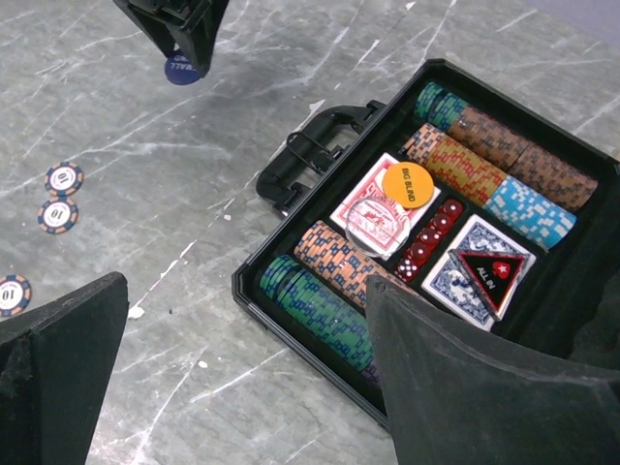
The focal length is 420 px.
required lateral move for the thin chip @ (12, 291): left
the thin chip @ (12, 291) depth along approach from fingertips: 13.1 cm
